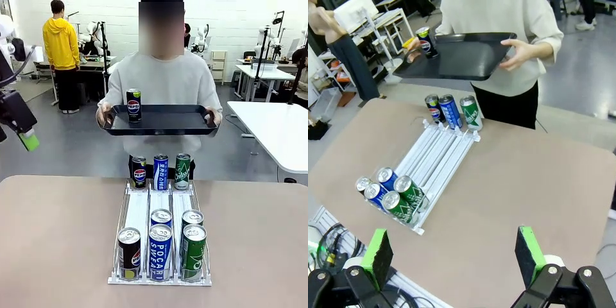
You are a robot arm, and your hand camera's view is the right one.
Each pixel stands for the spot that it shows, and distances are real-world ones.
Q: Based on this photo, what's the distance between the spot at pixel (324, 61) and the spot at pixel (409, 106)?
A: Roughly 11.3 ft.
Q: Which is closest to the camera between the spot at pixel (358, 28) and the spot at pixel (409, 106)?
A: The spot at pixel (409, 106).
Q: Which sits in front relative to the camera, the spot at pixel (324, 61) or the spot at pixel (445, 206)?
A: The spot at pixel (445, 206).
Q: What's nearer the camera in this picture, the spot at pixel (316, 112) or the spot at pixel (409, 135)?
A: The spot at pixel (409, 135).
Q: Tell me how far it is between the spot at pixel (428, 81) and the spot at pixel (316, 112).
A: Roughly 6.3 ft.
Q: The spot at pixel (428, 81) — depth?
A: Roughly 9.2 ft.
